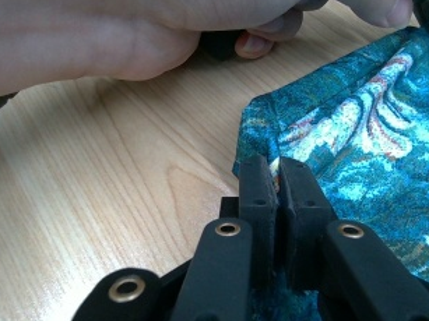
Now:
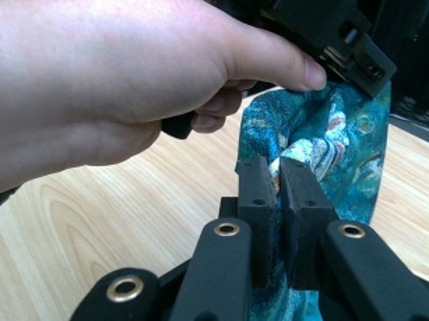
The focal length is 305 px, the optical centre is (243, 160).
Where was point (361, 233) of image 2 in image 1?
on the gripper
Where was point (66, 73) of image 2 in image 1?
out of view
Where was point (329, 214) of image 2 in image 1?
on the gripper
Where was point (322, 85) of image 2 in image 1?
moved
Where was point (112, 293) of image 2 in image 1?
on the gripper
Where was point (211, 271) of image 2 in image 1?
on the gripper
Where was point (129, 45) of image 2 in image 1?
out of view
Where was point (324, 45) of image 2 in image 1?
out of view
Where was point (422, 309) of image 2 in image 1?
on the gripper
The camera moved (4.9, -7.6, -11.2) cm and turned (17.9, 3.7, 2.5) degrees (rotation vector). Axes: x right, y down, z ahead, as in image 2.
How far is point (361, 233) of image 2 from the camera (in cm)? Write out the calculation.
Match in image 1: it moves with the camera, so can't triangulate
Estimated depth ≈ 6.9 cm
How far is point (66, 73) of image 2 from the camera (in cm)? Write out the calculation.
Match in image 1: out of view, so can't triangulate
Estimated depth ≈ 9.8 cm
